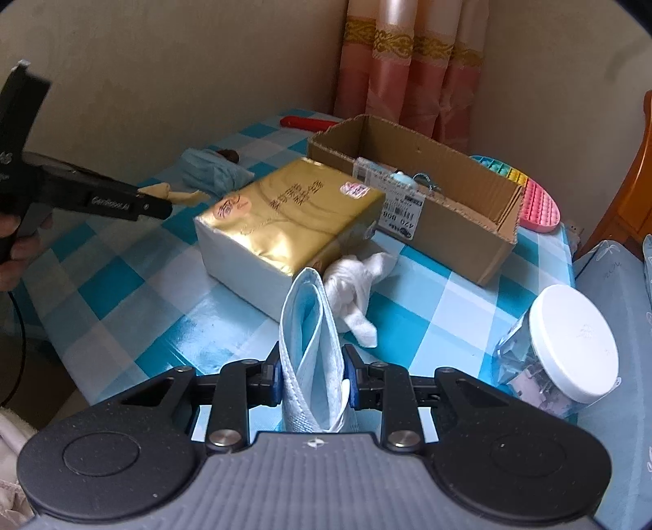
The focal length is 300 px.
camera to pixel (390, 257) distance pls Around 25.4 cm.
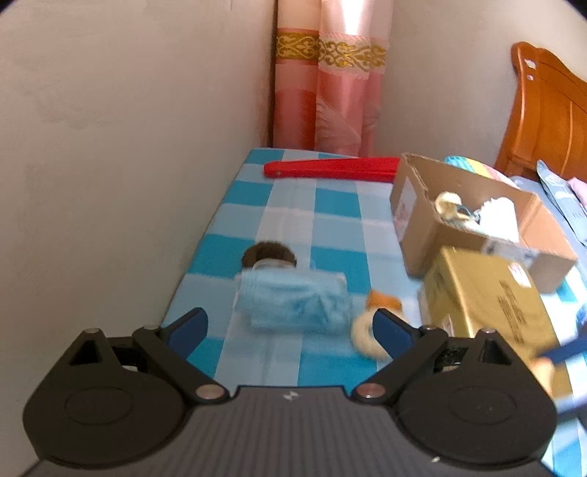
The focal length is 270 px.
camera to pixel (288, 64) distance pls Around 46.2 cm.
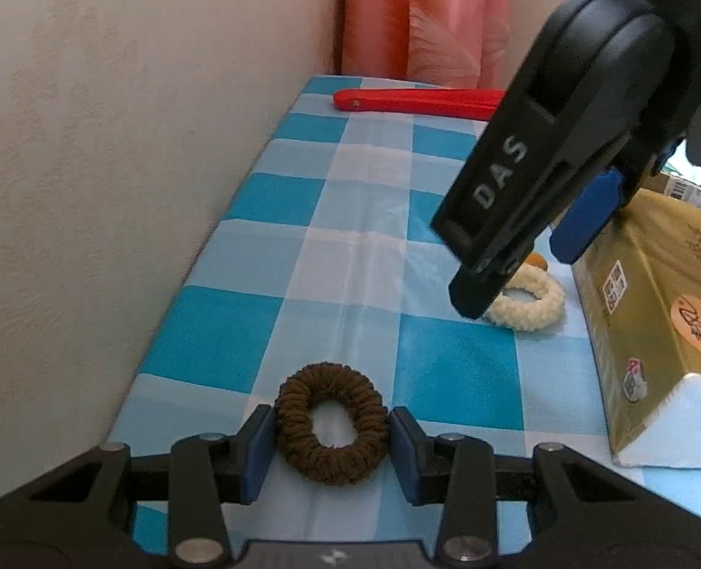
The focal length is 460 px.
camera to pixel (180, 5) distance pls Around 16.6 cm.
